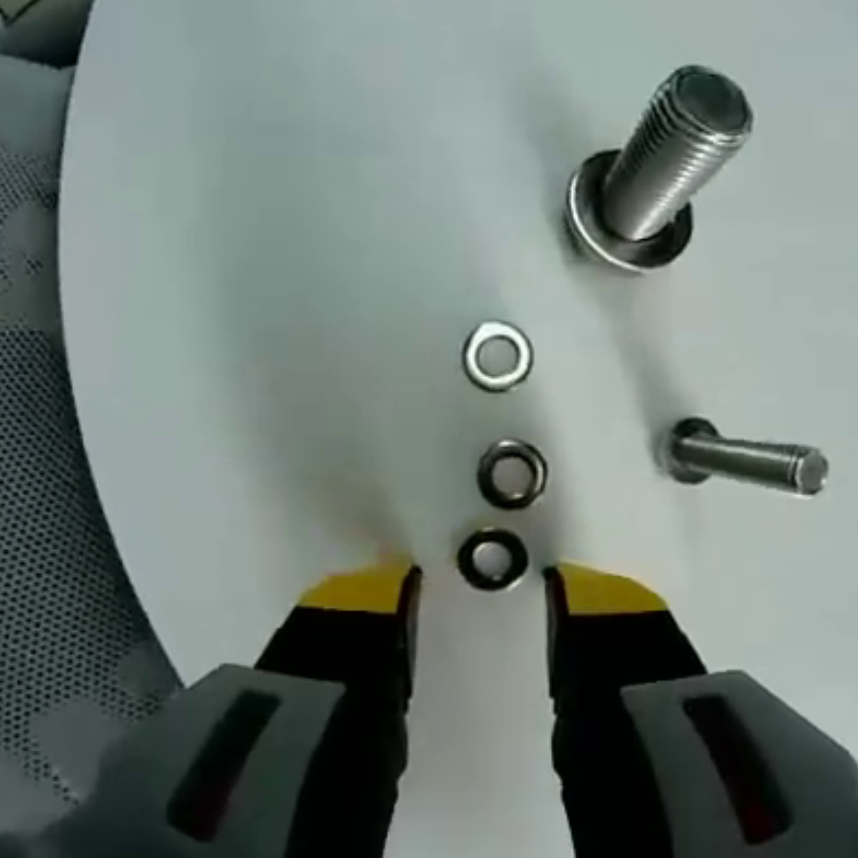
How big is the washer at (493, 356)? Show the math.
True span ≈ 1.9 cm
Endpoints: (462, 356), (532, 356)
Apparent span = 532 - 462 = 70 px
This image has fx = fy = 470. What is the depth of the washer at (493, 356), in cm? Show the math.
Distance from the camera = focal length * true span / apparent span = 470 * 1.9 / 70 = 12.8 cm
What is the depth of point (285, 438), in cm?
12.8
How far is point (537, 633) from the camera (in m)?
0.121
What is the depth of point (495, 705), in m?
0.119
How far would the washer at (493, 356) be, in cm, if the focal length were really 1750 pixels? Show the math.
Distance from the camera = focal length * true span / apparent span = 1750 * 1.9 / 70 = 47.5 cm
